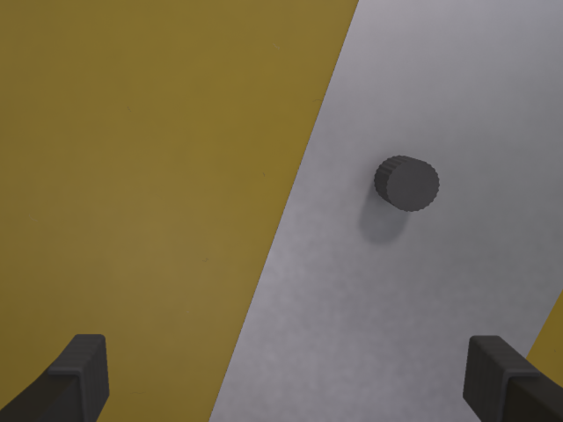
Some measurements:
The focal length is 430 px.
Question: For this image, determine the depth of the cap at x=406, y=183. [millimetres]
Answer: 292

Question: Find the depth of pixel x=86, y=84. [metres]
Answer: 0.290

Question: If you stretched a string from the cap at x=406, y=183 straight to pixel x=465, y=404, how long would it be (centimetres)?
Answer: 20.8

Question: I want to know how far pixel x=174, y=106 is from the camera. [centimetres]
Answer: 29.8

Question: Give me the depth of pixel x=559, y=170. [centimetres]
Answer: 32.9

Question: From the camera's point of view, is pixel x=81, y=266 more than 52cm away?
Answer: No.

